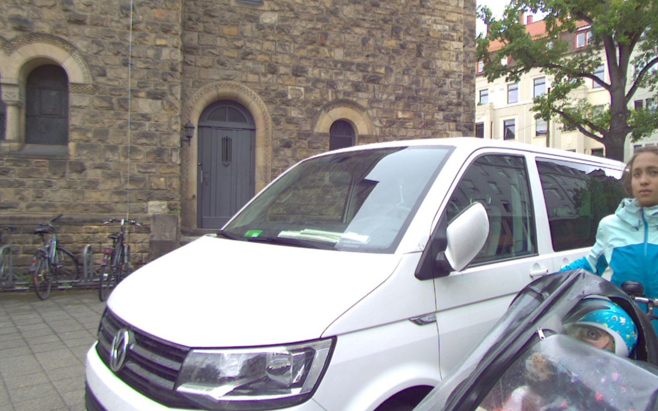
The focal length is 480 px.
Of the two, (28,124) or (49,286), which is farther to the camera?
(28,124)

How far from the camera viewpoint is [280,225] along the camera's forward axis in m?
3.08

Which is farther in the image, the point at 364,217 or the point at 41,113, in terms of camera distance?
the point at 41,113

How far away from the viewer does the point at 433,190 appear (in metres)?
2.21

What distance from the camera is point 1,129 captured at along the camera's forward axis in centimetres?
862

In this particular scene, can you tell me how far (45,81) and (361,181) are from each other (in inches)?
295

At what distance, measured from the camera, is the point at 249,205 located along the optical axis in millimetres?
3360

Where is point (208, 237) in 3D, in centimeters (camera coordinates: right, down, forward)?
(-81, 21, 326)

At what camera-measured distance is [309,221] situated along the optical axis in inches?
117

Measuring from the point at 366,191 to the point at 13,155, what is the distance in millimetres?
7077

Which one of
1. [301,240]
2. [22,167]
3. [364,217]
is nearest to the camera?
[301,240]

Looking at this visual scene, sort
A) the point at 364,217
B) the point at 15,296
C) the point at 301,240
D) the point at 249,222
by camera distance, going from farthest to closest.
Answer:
the point at 15,296 → the point at 249,222 → the point at 364,217 → the point at 301,240

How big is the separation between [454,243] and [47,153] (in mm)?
7876

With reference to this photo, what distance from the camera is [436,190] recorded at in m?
2.28

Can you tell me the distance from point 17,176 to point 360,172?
705 cm

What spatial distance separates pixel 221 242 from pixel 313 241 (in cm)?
80

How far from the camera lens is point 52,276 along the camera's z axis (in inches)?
303

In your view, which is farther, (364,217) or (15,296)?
(15,296)

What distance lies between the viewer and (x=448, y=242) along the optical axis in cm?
312

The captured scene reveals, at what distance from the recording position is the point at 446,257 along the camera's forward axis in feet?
10.7

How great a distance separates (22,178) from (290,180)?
6.86 meters

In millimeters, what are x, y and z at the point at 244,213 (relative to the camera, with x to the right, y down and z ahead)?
(-569, 53, 3256)

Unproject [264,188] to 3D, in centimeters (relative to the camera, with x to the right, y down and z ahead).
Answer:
(-47, -12, 355)
